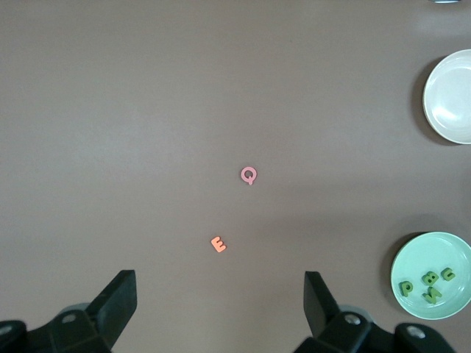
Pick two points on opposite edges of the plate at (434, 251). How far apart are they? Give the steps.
Real span ~ 19.4 cm
Edge pixels: (430, 232), (430, 319)
Span in the image = 319 - 232 = 87 px
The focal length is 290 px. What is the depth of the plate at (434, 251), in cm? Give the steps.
Depth = focal length * real span / span in the image = 290 * 19.4 / 87 = 64.7 cm
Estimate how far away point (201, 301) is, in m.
0.637
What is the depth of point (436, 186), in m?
0.639
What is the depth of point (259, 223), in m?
0.630
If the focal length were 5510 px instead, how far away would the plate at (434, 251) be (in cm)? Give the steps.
Depth = focal length * real span / span in the image = 5510 * 19.4 / 87 = 1228.7 cm
